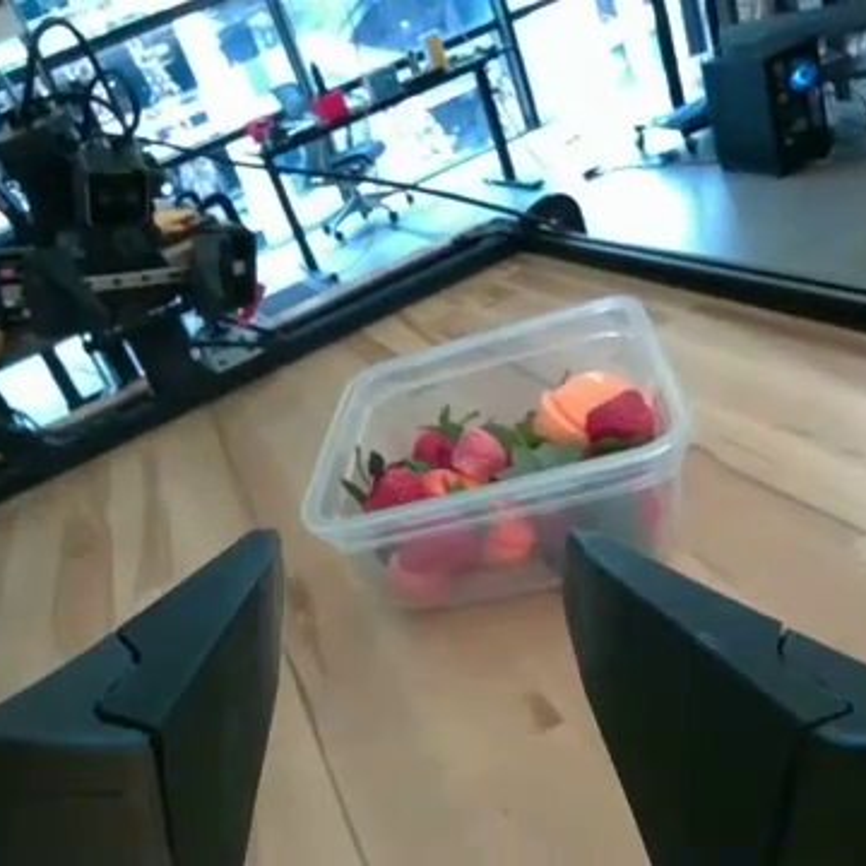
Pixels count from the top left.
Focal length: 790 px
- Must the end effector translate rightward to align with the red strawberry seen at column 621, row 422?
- Yes
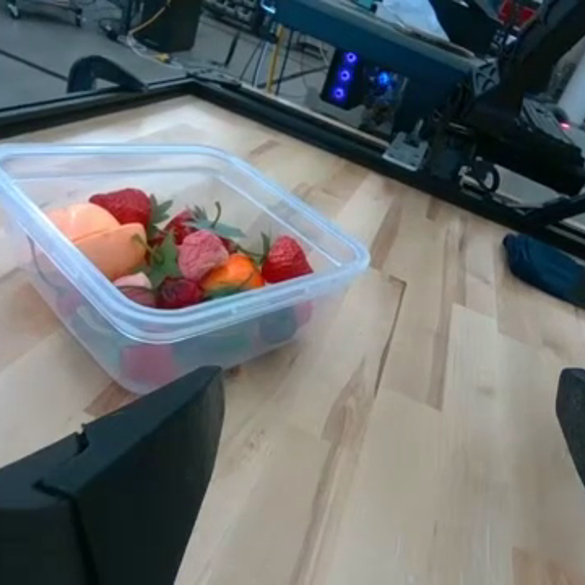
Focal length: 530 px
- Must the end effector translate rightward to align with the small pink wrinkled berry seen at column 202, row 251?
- No
